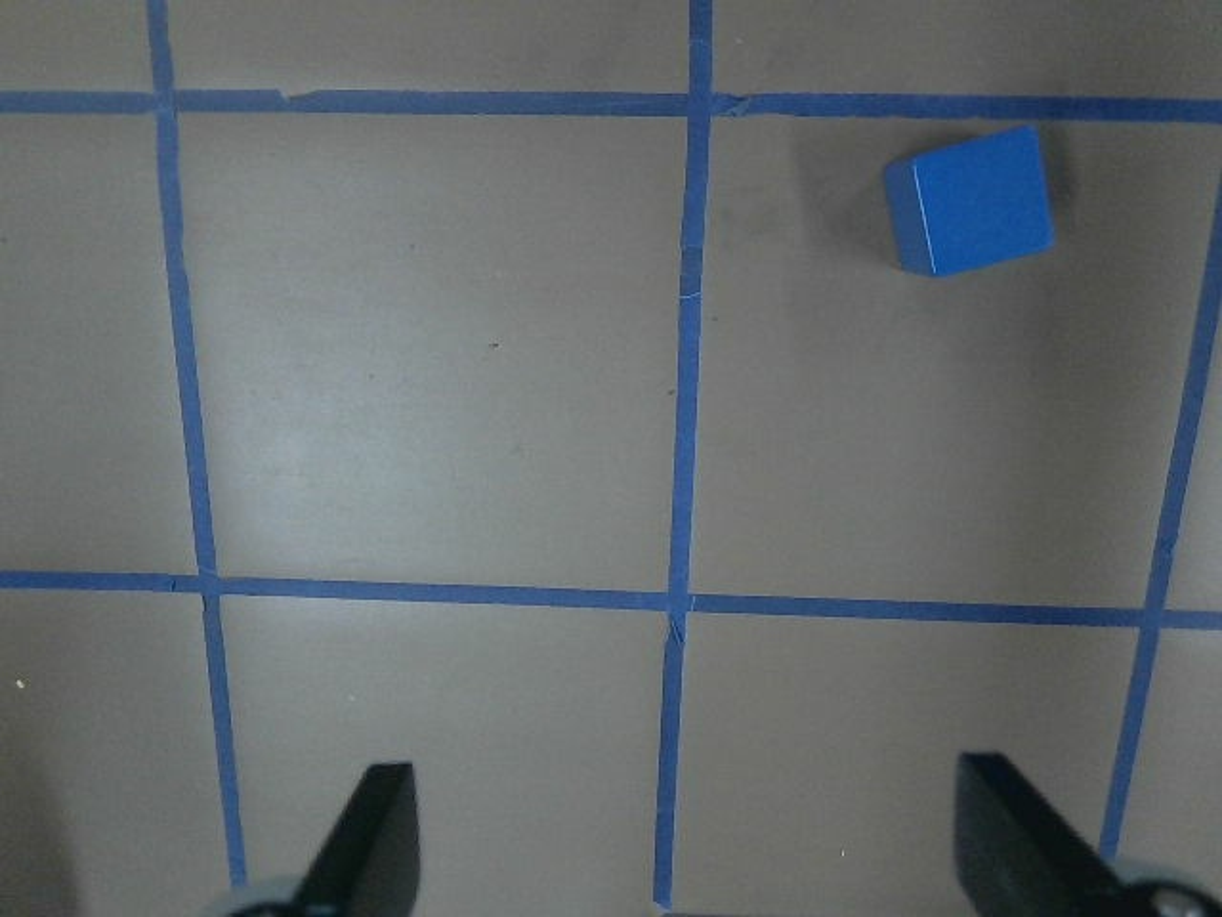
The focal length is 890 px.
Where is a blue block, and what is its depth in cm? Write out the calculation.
Pixel: (969, 201)
Endpoints: (891, 224), (1045, 186)
Size in pixels = sqrt((1045 - 891)^2 + (224 - 186)^2) = 159 px
Physical size: about 6.4 cm
Depth = focal length * physical size / size in pixels = 890 * 6.4 / 159 = 35.8 cm
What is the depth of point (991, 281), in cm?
40.8
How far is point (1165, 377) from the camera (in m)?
0.415
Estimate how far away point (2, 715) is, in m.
0.493
